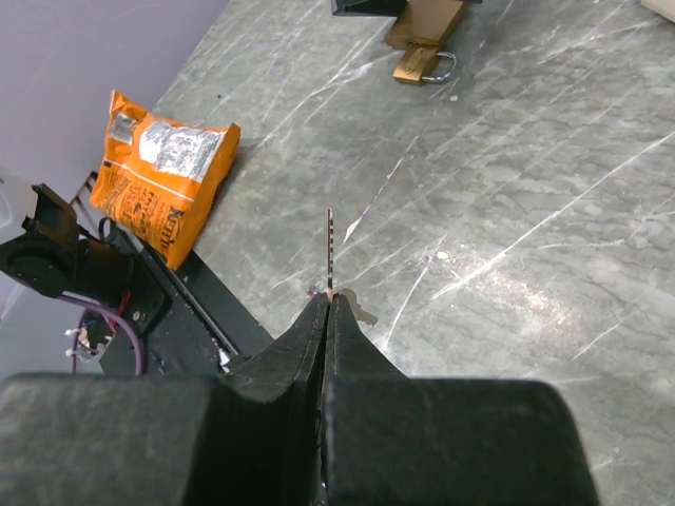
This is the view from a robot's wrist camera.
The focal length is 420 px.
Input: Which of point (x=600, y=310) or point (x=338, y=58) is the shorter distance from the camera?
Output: point (x=600, y=310)
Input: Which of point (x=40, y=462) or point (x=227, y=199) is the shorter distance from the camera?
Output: point (x=40, y=462)
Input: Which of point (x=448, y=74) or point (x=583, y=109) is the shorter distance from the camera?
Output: point (x=583, y=109)
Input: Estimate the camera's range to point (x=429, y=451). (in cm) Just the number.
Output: 3.0
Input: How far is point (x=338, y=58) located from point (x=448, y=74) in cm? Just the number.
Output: 14.9
